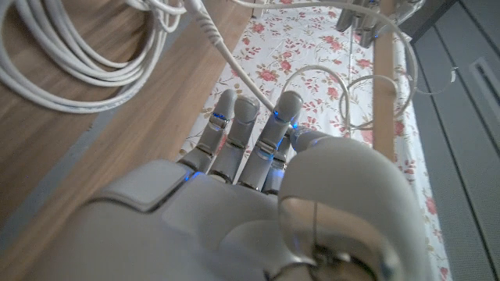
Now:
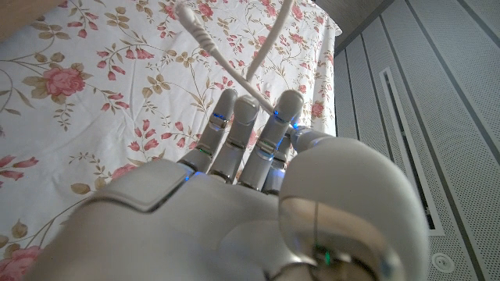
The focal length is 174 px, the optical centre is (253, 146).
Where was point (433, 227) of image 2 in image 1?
out of view
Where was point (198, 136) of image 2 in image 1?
hidden
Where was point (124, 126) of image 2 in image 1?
hidden
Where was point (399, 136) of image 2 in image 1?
out of view
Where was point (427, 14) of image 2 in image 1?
out of view
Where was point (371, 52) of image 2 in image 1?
[452, 44]
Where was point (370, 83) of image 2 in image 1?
[457, 80]
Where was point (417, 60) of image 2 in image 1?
out of view
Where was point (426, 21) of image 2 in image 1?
out of view
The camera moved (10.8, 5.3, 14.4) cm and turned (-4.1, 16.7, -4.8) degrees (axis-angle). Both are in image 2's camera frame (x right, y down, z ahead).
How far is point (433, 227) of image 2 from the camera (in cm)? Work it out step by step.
Match in image 1: out of view, so can't triangulate
Depth by eye ≈ 87.8 cm
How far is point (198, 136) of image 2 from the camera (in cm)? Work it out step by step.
Match in image 1: hidden, so can't triangulate
Depth by eye ≈ 42.4 cm
